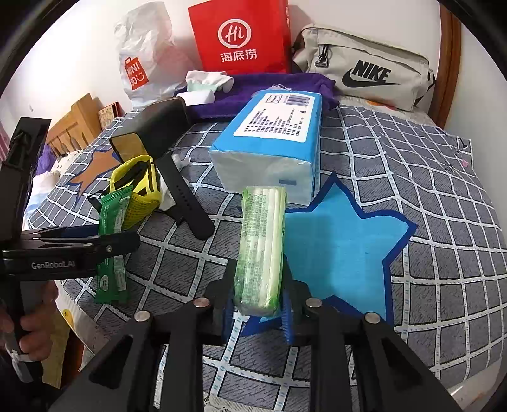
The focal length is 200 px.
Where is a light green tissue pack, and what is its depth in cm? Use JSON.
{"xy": [261, 249], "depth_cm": 9.8}
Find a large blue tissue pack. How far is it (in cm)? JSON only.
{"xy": [272, 139], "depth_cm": 15.2}
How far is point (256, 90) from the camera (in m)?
0.38
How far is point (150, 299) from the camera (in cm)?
13.7
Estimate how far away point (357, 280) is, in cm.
12.4
